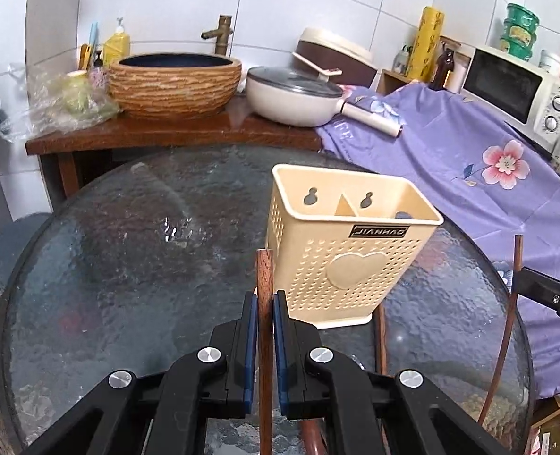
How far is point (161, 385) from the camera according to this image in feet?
0.21

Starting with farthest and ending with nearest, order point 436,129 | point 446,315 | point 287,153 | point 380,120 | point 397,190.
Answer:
point 436,129
point 380,120
point 287,153
point 446,315
point 397,190

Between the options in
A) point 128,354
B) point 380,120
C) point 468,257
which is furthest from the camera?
point 380,120

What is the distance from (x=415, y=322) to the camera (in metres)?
0.33

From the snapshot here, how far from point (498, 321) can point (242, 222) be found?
44.4 centimetres

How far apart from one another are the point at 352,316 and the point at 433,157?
25.68 inches

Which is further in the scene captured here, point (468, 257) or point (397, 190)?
point (468, 257)

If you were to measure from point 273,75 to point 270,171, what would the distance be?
34.6cm

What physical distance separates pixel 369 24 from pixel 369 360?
1.27m

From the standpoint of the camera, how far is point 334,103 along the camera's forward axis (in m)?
0.73

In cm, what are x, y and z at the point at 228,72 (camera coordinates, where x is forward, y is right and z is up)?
(65.4, -12.7, 39.5)

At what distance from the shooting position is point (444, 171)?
2.407 feet

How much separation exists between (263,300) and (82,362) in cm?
22.7

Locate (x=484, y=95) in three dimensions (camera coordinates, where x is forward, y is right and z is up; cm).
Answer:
(77.6, 75.1, 47.5)

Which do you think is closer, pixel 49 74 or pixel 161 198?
pixel 161 198

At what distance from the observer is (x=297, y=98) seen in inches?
26.95

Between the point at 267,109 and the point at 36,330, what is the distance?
0.71 metres

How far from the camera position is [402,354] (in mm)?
291

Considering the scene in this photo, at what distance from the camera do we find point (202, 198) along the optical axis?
0.45 m

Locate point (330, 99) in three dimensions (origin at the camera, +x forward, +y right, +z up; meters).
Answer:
(0.714, 0.138, 0.341)

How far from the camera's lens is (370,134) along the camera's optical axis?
76.9 centimetres

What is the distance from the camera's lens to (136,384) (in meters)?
0.07
